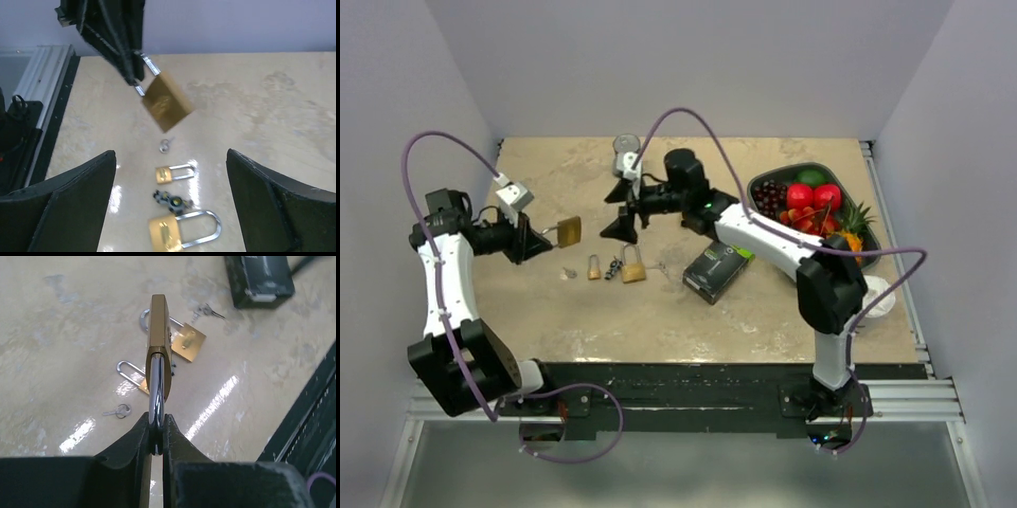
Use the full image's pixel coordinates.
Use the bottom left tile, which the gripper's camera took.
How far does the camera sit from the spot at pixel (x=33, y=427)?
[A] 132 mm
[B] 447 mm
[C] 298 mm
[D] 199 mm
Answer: C
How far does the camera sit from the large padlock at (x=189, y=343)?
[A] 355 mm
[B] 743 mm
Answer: A
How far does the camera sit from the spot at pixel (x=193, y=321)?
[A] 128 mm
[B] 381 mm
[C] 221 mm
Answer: B
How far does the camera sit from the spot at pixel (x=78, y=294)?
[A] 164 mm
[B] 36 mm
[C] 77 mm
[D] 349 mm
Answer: D
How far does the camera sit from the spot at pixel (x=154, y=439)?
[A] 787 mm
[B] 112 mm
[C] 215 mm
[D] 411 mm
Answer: B
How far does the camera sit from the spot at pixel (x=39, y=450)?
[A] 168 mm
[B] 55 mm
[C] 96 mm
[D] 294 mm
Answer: D
